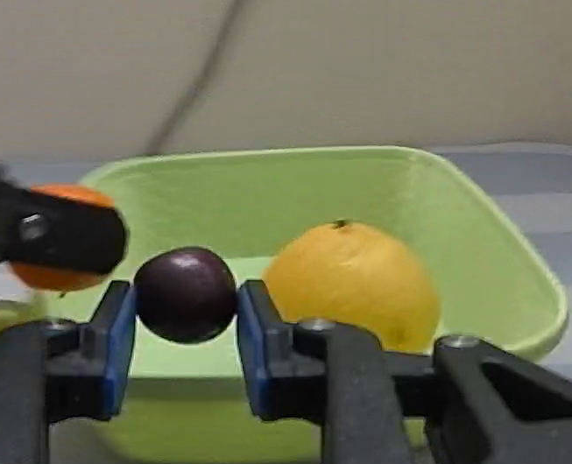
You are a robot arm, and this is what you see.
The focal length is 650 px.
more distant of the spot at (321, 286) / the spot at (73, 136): The spot at (73, 136).
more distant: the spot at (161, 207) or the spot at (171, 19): The spot at (171, 19).
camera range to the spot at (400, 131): 0.477 m.
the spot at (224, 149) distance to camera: 0.471 m.
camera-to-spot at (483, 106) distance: 0.475 m.
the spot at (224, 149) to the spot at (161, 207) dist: 0.175 m.
